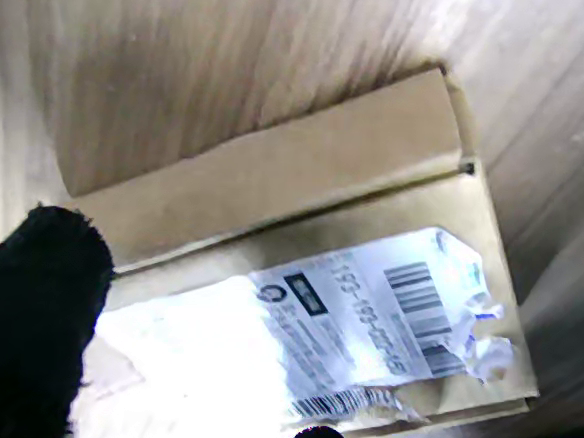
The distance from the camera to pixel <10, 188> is 15 centimeters.
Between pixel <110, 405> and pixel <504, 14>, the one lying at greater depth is pixel <110, 405>.
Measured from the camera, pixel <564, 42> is 12 centimeters away.
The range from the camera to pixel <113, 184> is 15 centimeters.
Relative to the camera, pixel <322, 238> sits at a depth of 12 centimeters.
